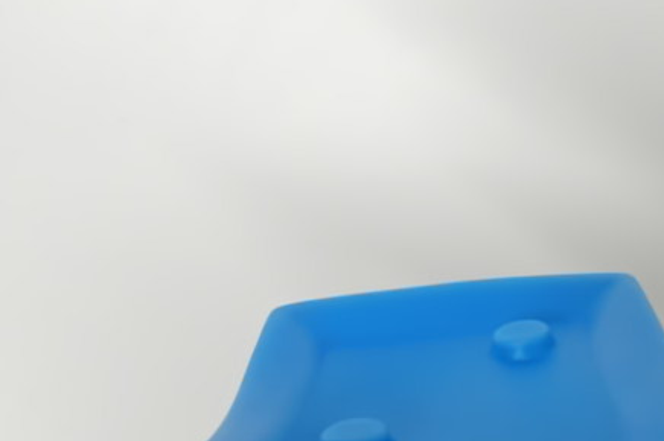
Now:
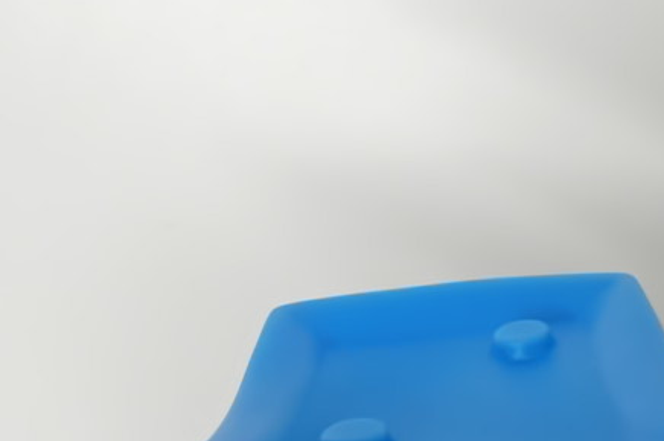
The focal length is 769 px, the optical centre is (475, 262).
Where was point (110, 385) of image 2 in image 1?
[224, 396]
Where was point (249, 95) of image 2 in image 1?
[414, 121]
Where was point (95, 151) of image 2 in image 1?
[248, 160]
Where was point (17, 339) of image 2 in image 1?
[136, 341]
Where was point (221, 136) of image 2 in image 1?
[380, 159]
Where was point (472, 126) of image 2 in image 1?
[635, 177]
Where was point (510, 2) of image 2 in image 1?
out of view
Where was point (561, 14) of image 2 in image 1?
out of view
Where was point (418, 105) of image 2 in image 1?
[583, 150]
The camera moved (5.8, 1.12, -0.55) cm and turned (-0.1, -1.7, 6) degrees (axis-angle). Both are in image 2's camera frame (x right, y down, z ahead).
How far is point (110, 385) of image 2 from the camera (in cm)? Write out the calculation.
In image 1: (224, 396)
Lens distortion: small
Corrected for the turn = (224, 396) rotated by (0.1, 1.7, -6) degrees = (264, 418)
Disparity in x = 264 − 110 = 154 px
Pixels from centre = 264 − 475 = -211 px
Depth = (focal length × move right − pixels from centre × move ahead) / disparity = (769 × 5.8 − (-211) × (-0.55)) / 154 = (4460.2 − 116.05) / 154 = 4344.15 / 154 = 28.2 cm
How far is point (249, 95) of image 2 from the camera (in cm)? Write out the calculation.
In image 1: (414, 121)
Lens distortion: small
Corrected for the turn = (414, 121) rotated by (0.1, 1.7, -6) degrees = (422, 126)
Disparity in x = 422 − 249 = 173 px
Pixels from centre = 422 − 475 = -53 px
Depth = (focal length × move right − pixels from centre × move ahead) / disparity = (769 × 5.8 − (-53) × (-0.55)) / 173 = (4460.2 − 29.15) / 173 = 4431.05 / 173 = 25.6 cm
